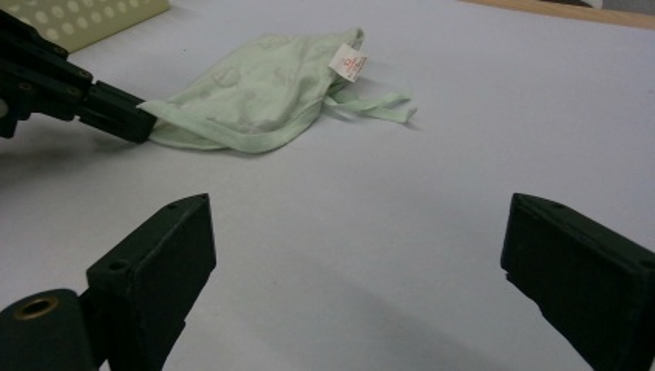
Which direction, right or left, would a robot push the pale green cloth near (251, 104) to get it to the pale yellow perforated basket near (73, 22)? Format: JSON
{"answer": "left"}
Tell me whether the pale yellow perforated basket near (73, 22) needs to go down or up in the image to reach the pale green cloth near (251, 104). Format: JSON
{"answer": "down"}
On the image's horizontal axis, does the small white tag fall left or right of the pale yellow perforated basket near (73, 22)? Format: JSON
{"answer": "right"}
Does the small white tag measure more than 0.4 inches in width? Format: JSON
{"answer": true}
